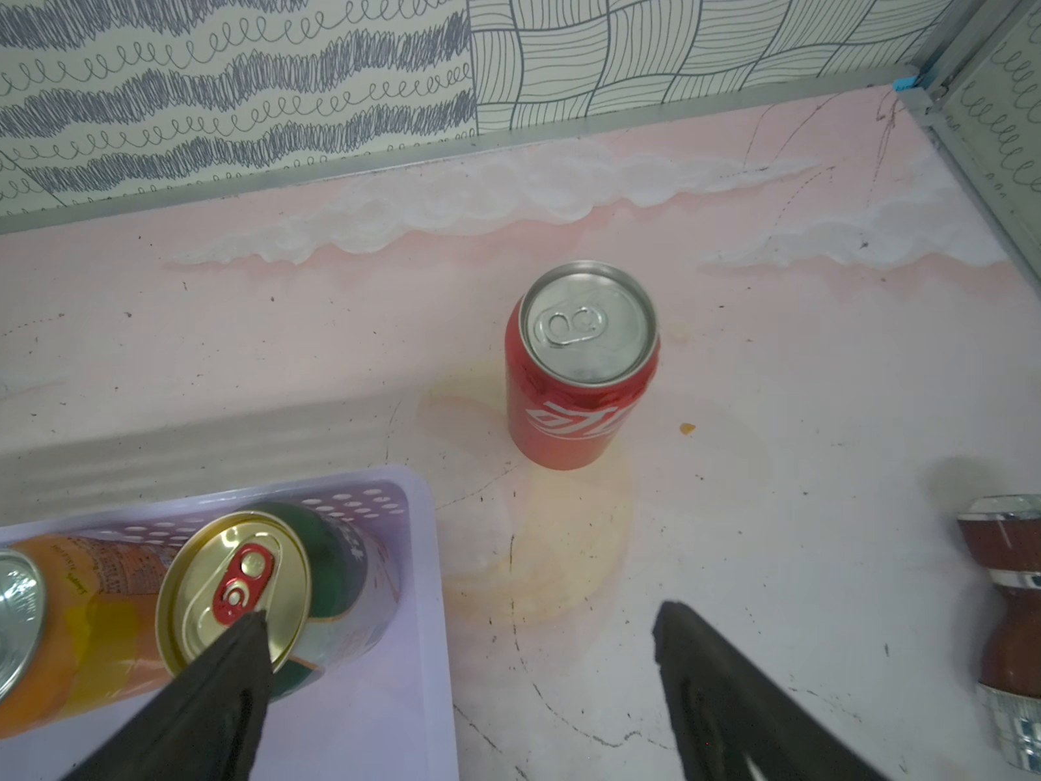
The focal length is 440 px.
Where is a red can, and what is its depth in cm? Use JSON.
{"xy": [580, 332], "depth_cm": 17.5}
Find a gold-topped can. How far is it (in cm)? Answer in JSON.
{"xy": [290, 562], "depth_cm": 15.1}
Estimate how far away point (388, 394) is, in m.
0.300
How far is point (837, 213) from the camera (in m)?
0.314
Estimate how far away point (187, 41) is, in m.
0.319
